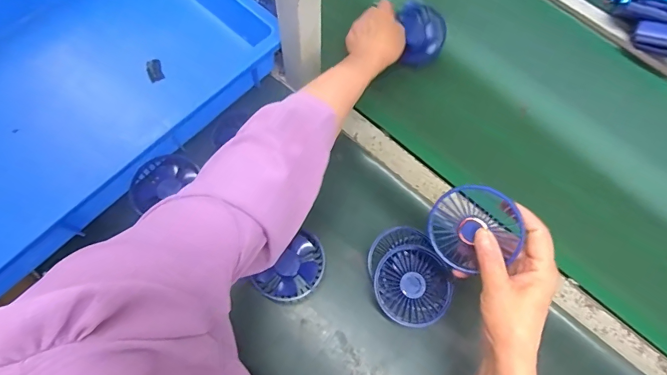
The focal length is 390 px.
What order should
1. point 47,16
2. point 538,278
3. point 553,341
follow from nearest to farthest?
point 538,278, point 553,341, point 47,16

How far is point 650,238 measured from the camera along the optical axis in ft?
1.988

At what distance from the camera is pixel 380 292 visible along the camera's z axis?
44.0 centimetres

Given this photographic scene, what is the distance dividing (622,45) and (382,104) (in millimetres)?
390

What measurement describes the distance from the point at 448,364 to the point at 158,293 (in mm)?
365

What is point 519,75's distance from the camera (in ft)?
2.202

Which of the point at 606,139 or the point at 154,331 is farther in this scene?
the point at 606,139

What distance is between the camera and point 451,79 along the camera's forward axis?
671mm

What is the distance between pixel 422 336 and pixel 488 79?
0.451 metres

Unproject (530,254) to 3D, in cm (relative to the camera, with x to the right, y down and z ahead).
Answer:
(18.1, 6.1, 35.9)

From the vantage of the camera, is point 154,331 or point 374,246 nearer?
point 154,331

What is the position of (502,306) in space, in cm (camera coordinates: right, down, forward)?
(14.8, 10.4, 34.3)

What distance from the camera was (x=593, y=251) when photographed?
0.644m

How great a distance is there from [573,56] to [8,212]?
1024 millimetres

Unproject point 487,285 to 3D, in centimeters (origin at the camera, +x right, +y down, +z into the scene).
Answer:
(13.8, 8.8, 35.3)

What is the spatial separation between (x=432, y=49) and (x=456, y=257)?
33.4 cm

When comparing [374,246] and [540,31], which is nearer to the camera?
[374,246]

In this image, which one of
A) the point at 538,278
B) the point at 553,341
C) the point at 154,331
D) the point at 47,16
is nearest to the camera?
the point at 154,331

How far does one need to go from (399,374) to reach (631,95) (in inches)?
22.32

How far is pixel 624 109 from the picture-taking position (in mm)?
630

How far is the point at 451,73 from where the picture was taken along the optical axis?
2.195 feet

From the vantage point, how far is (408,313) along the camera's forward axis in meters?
0.440

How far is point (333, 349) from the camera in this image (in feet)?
1.501
